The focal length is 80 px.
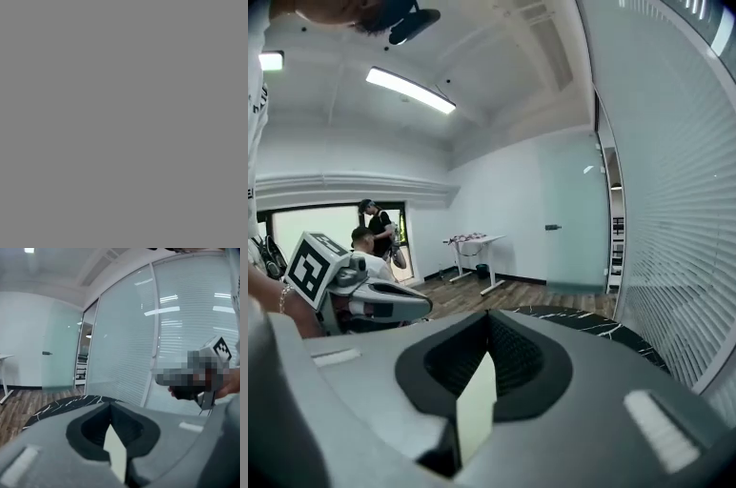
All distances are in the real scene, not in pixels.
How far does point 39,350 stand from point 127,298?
1991 mm

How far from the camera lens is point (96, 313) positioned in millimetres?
1170

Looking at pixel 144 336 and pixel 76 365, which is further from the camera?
pixel 76 365

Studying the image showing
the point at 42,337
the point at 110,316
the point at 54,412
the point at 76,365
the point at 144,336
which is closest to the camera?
the point at 54,412

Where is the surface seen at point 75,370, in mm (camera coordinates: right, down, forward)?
(-1197, 71, 1858)

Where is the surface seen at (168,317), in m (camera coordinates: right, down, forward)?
(0.374, -0.366, 0.481)

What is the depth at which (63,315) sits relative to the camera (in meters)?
1.277

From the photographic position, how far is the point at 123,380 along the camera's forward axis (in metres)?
0.745

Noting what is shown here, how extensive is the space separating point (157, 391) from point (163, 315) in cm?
57.6

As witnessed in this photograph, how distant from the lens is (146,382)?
0.588 m

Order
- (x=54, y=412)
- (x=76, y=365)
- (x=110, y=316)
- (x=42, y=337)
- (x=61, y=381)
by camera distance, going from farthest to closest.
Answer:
(x=76, y=365), (x=61, y=381), (x=42, y=337), (x=110, y=316), (x=54, y=412)

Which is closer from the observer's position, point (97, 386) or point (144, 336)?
point (144, 336)

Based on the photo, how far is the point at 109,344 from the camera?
2.973 feet

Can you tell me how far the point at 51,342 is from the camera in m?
1.238

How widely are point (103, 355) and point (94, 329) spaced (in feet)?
1.930

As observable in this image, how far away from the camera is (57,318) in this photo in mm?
1196

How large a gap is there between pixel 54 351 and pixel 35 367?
2.049ft

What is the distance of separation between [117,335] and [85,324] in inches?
75.29

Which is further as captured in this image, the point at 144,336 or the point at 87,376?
the point at 87,376

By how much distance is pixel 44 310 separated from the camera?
98.6 centimetres

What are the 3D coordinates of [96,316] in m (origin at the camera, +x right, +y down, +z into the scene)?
(-0.386, -0.927, 1.163)

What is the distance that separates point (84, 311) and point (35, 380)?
2.211 m

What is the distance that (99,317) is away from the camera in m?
1.098
